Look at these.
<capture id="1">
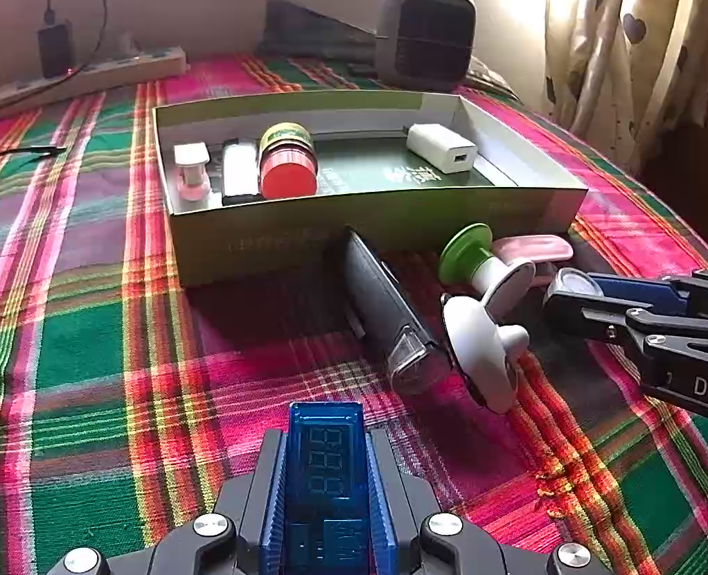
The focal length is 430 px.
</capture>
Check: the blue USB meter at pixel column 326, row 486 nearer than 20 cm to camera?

yep

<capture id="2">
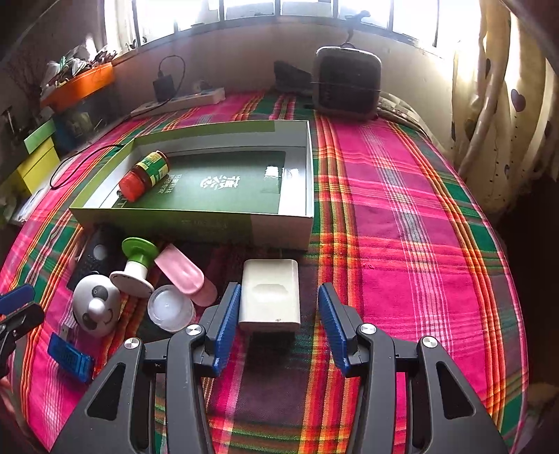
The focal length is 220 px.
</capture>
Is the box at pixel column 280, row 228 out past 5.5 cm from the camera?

yep

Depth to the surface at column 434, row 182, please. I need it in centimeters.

approx. 21.1 cm

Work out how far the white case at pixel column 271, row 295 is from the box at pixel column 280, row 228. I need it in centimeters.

approx. 4.5 cm

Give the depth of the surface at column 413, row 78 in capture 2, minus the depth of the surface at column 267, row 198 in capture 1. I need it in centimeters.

15.2 cm

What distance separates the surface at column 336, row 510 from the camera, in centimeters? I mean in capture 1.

approx. 10.2 cm

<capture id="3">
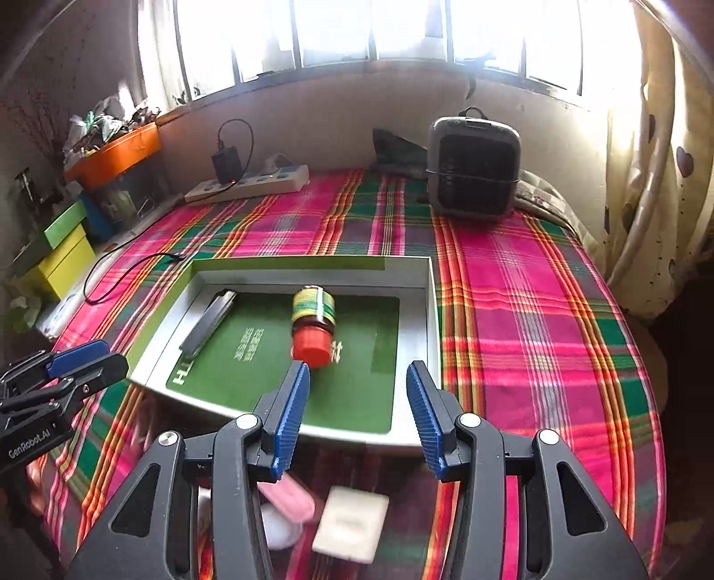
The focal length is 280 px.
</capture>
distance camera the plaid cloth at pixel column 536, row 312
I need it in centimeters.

approx. 21.5 cm

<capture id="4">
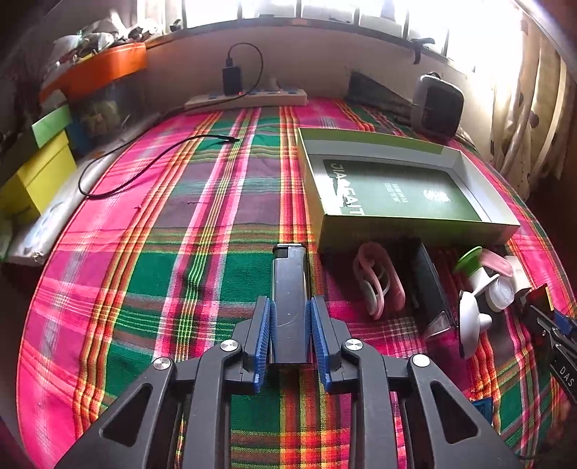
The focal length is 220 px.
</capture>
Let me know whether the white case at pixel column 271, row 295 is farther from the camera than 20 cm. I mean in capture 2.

nope

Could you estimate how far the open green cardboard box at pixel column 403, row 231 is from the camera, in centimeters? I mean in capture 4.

approx. 13.9 cm

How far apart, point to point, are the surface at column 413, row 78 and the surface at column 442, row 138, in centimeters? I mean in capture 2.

approx. 17.3 cm

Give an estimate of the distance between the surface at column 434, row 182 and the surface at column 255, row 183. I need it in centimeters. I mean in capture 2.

approx. 21.7 cm

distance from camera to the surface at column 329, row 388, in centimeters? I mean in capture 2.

approx. 9.3 cm

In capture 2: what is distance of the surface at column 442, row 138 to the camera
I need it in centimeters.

approx. 38.3 cm

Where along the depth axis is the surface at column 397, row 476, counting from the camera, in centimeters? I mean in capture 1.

approx. 9.3 cm

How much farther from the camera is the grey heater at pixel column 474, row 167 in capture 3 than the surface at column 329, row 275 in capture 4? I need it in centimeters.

13.2 cm

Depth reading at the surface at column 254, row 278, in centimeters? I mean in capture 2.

approx. 11.5 cm

